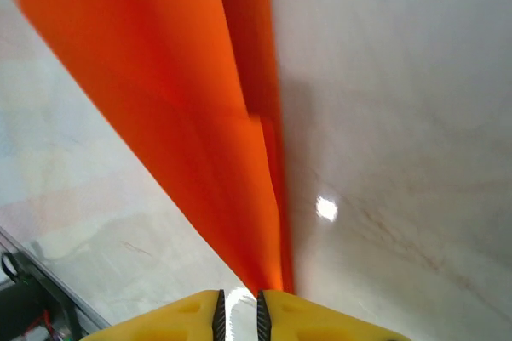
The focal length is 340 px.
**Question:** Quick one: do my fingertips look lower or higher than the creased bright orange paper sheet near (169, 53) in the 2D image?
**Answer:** Lower.

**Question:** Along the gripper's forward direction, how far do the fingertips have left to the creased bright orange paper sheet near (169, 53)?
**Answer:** 5.6 cm.

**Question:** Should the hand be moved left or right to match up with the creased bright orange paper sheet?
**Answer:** Left.

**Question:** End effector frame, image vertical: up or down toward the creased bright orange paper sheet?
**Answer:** Up.

